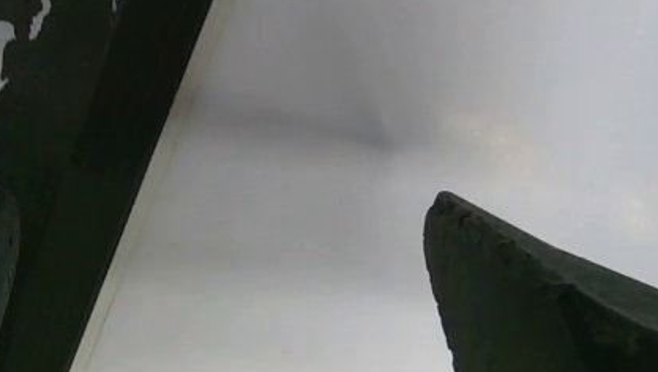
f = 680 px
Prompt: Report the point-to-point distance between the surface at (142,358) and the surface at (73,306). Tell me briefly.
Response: approx 2.8 cm

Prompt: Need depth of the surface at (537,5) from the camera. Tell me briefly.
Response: About 16.9 cm.

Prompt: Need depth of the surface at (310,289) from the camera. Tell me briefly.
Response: Estimated at 20.0 cm.

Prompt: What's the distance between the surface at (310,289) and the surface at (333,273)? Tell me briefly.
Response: It's about 0.8 cm.

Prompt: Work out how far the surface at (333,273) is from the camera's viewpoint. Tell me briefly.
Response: Looks like 19.9 cm.

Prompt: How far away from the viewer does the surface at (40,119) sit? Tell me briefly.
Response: I'd estimate 17.8 cm.

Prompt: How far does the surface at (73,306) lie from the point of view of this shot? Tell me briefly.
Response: 19.3 cm.

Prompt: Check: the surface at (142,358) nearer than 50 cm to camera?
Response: Yep.

